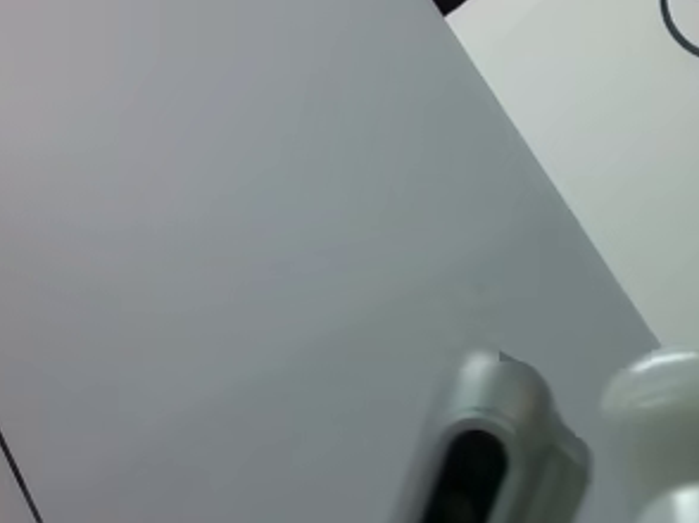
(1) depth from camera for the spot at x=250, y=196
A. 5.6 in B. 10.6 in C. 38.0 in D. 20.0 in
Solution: C
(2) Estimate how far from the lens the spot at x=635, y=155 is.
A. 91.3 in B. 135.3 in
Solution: A
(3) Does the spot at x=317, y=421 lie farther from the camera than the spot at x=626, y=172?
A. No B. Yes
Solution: A
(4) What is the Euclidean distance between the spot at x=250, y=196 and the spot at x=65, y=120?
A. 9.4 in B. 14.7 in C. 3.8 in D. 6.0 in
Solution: D
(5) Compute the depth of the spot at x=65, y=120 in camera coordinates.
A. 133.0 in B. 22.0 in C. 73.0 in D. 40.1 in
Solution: D
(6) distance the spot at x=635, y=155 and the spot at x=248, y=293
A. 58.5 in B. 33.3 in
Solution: A
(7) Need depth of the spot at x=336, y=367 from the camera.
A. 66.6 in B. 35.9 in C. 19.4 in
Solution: B
